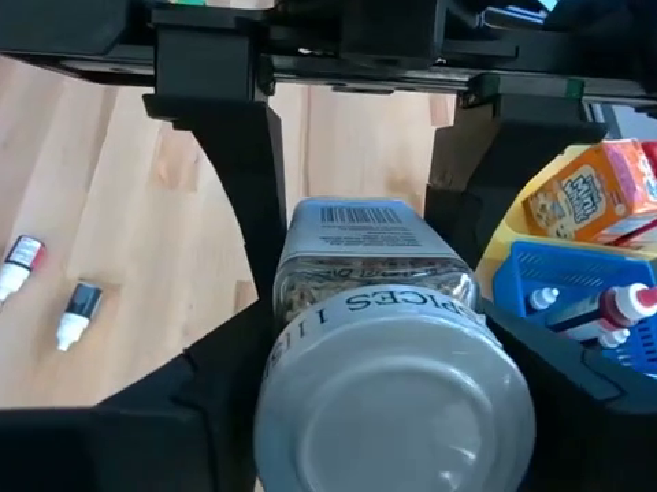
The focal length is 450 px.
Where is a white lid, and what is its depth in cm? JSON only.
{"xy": [396, 409], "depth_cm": 6.5}
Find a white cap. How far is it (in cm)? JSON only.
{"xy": [73, 323], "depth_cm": 31.8}
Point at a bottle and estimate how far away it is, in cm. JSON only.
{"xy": [611, 309], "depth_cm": 36.3}
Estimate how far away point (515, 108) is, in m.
0.11
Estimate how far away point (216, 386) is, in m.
0.07
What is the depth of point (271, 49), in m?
0.12
